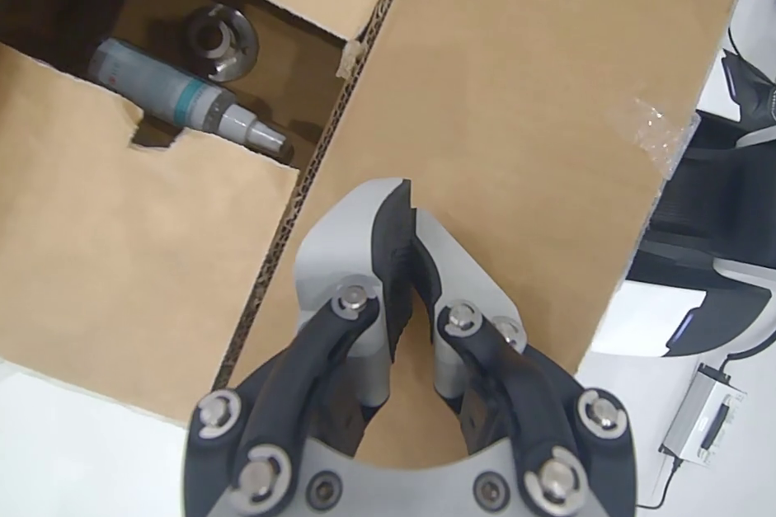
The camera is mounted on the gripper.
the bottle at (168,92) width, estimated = 3.4 centimeters.
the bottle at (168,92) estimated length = 13.9 centimeters.
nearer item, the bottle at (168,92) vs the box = The box.
